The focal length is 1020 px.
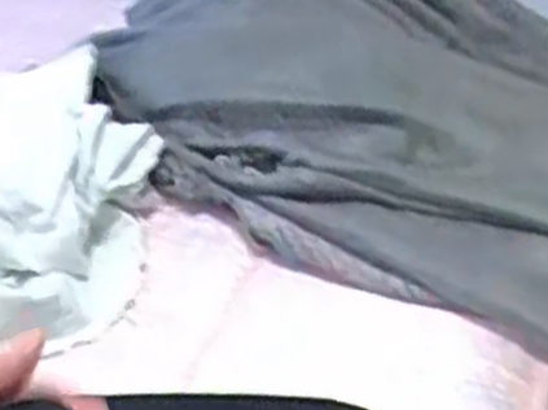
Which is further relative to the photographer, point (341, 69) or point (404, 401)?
point (341, 69)

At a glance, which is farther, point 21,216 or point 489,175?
point 489,175

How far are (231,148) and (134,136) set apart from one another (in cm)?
7.8

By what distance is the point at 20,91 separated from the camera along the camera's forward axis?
82.6cm

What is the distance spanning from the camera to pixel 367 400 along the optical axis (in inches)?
25.44

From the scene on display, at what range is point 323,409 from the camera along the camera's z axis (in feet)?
1.985

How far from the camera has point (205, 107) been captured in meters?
0.815

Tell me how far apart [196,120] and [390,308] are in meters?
0.226

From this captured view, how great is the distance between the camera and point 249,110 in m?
0.813

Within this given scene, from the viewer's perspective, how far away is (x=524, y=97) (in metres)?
0.842

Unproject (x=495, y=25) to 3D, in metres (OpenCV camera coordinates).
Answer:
(0.183, -0.149, 0.871)

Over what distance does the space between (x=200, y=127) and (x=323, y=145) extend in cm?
10.2

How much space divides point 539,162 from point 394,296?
18.5 centimetres

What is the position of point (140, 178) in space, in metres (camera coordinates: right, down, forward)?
(-0.102, -0.020, 0.776)

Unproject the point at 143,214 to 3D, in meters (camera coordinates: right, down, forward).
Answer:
(-0.099, 0.007, 0.773)

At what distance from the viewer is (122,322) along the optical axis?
67.8 centimetres

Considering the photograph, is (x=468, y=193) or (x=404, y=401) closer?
(x=404, y=401)

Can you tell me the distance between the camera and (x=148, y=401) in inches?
23.95

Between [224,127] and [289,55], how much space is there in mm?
76

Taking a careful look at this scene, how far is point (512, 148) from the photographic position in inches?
31.80

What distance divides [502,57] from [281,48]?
0.203 m
